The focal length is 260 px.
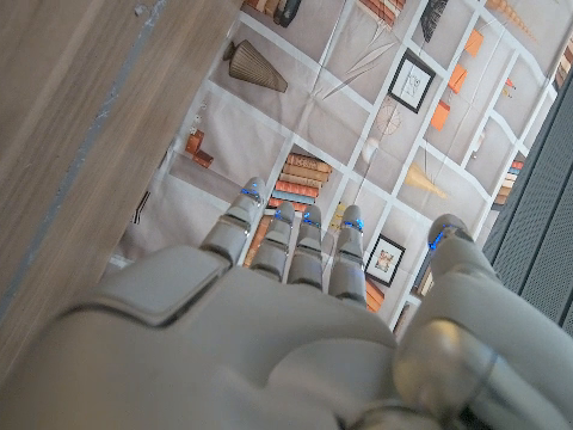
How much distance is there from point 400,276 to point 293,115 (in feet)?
1.575

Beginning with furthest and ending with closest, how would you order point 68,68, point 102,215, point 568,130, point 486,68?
point 568,130 > point 486,68 > point 102,215 > point 68,68

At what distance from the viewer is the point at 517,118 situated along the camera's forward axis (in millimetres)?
690

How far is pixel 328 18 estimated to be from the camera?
1.924 ft

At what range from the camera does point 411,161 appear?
65.5 cm

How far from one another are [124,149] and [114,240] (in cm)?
20.1

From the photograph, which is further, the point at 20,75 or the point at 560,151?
the point at 560,151

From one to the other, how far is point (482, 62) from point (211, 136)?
2.330 ft

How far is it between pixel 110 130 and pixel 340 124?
443 mm

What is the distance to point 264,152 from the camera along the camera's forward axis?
0.598m

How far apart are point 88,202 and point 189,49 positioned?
0.246 m

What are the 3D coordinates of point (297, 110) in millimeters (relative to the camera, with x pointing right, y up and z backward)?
(30, 213, -598)

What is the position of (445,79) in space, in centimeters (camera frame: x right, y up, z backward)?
(41.1, 32.1, -64.1)

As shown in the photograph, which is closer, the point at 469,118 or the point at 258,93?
the point at 258,93

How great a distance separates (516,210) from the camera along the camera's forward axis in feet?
4.499

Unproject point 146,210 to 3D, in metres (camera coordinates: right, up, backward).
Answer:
(-0.273, 0.006, -0.572)

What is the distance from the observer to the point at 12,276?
11.85 inches

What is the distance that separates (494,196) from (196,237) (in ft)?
2.693

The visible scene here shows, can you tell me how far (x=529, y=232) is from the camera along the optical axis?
4.143 feet

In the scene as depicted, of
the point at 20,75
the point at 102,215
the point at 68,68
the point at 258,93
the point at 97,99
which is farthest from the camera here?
the point at 258,93

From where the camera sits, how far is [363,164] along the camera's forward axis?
2.086ft

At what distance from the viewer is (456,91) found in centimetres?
65.0

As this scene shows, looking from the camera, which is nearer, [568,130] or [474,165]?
[474,165]
